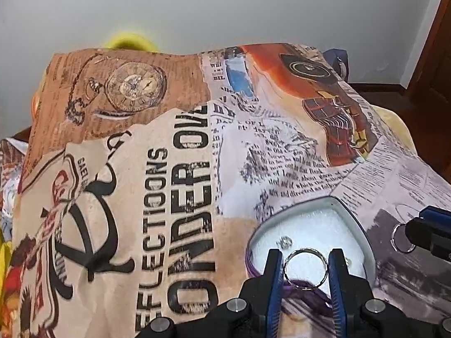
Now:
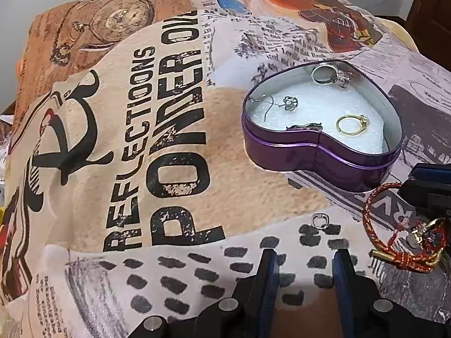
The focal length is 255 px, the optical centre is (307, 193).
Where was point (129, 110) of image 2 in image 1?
[145, 218]
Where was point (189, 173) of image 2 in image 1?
[201, 295]
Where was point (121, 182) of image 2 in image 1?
[144, 292]
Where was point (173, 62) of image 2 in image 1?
[184, 172]
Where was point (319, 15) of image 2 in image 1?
[321, 110]
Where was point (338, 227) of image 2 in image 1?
out of view
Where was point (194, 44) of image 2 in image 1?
[204, 154]
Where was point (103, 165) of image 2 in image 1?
[126, 275]
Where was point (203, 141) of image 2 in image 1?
[213, 269]
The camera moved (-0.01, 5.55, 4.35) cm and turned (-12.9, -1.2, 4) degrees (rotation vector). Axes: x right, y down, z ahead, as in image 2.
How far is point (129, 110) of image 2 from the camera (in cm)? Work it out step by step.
Same point in image 1: (145, 218)
Lens distortion: too large to triangulate
Estimated depth ≈ 16.4 cm
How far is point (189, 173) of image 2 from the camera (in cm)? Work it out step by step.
Same point in image 1: (201, 295)
Lens distortion: too large to triangulate
Estimated depth ≈ 14.5 cm
